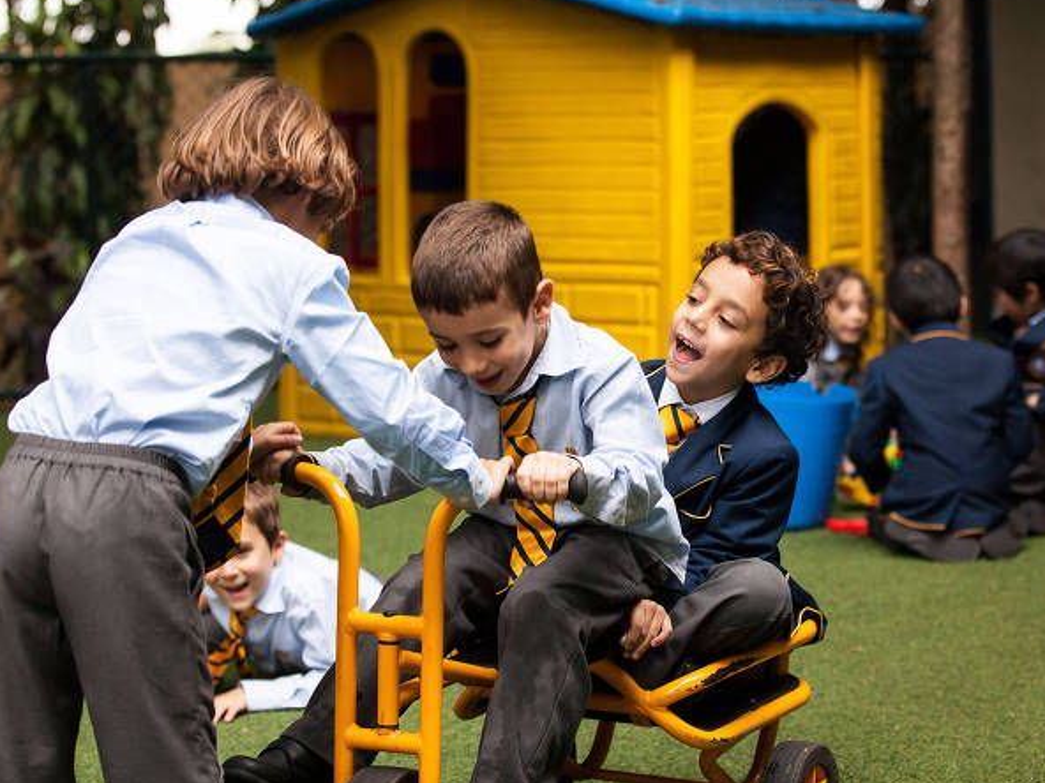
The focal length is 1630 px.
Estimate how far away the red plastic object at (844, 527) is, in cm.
565.2
